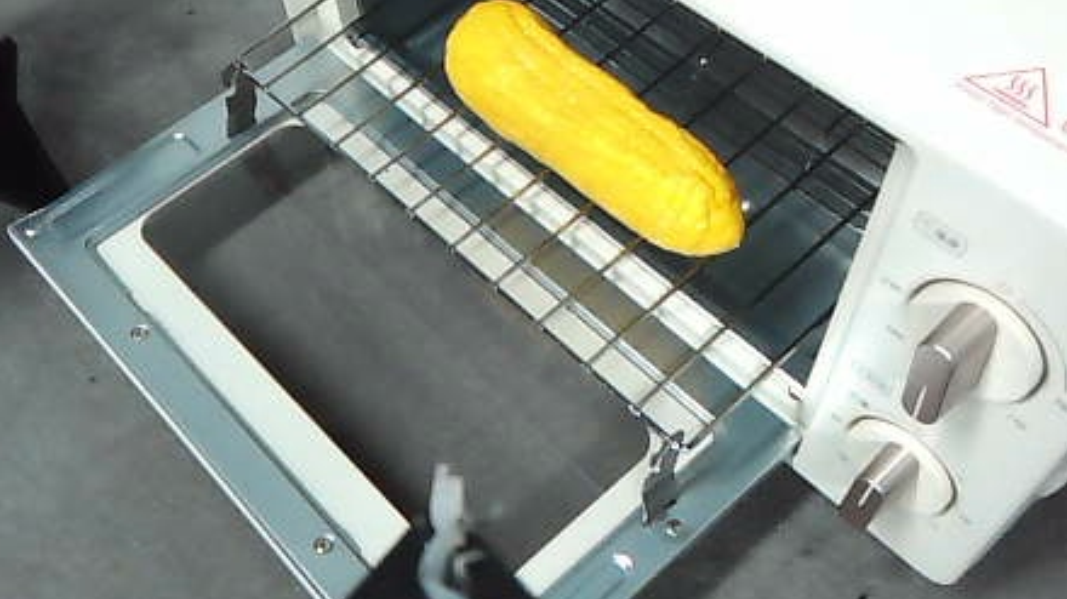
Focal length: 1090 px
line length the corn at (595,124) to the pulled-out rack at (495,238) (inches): 3.6
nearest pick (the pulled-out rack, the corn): corn
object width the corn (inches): 1.5
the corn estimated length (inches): 5.2
